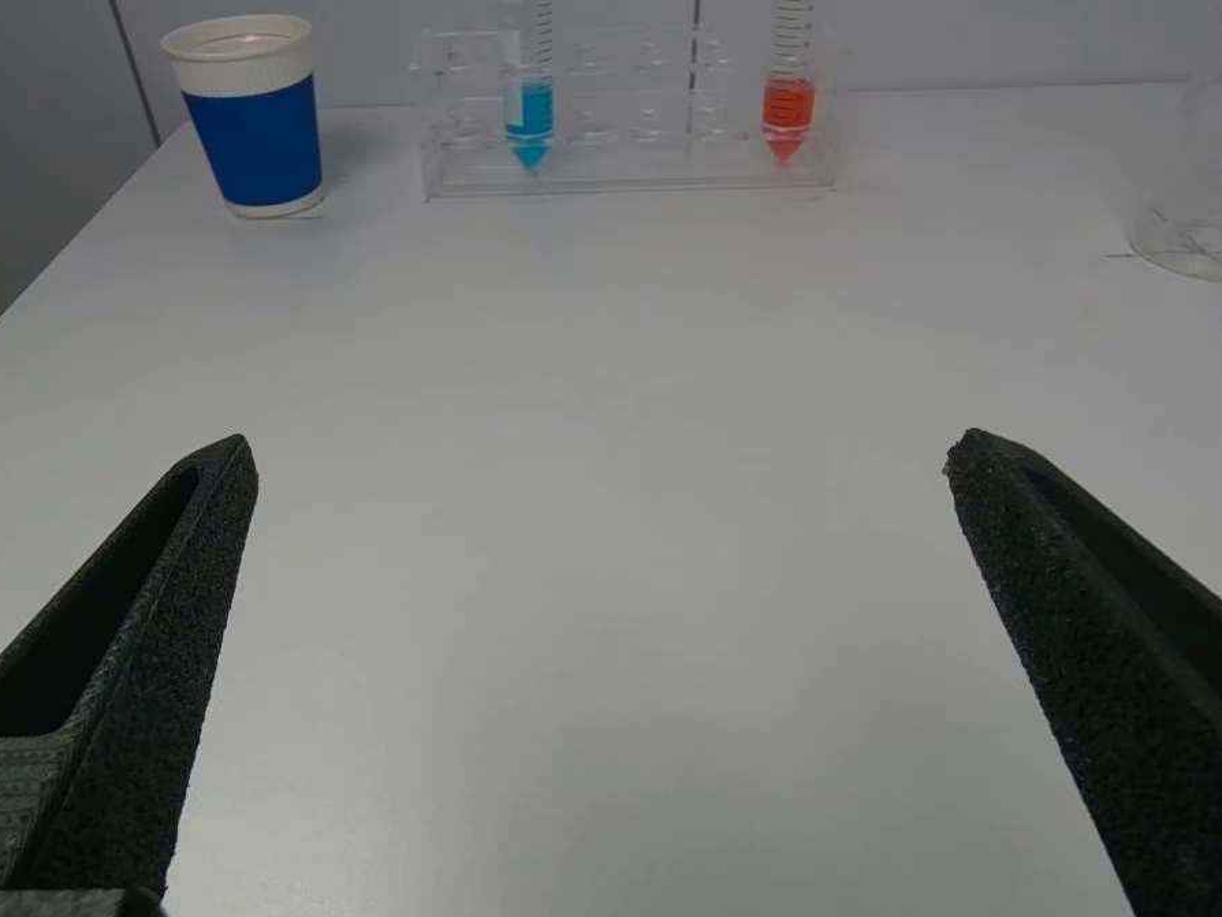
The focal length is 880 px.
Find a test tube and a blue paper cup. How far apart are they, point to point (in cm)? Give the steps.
Test tube: pixel (792, 141), depth ≈ 52.0 cm
Blue paper cup: pixel (245, 56), depth ≈ 45.0 cm
Difference across the image ≈ 30.1 cm
Depth difference = 52.0 − 45.0 = 7.0 cm
Total distance = √(difference across the image² + depth difference²) = √(30.1² + 7.0²) = 30.9 cm
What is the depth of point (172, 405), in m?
0.38
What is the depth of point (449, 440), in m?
0.35
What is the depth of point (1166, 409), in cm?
35.4
